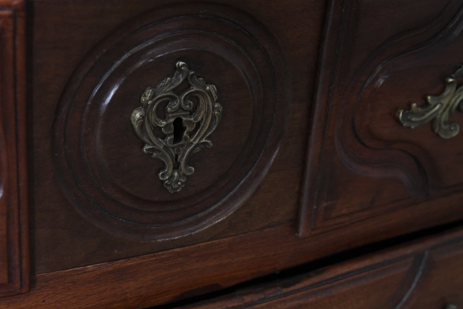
Query: is the spot at pixel (323, 213) behind the scrollwork ornament located at (173, 133) depth-wise
Result: Yes.
Query: If you stretched a string from the spot at pixel (323, 213) straight to the scrollwork ornament located at (173, 133), how long would it be?
Result: 17.1 cm.
Query: Could you estimate how far the spot at pixel (172, 117) is from the camera?
Result: 59.8 cm.
Query: Depth to the spot at pixel (315, 70), please.
Result: 64.7 cm.
Query: If I'm looking through this camera, how far away is the spot at pixel (188, 75)?
Result: 59.0 cm.
Query: need distance the spot at pixel (172, 117) to the spot at pixel (188, 75)
Result: 3.2 cm.
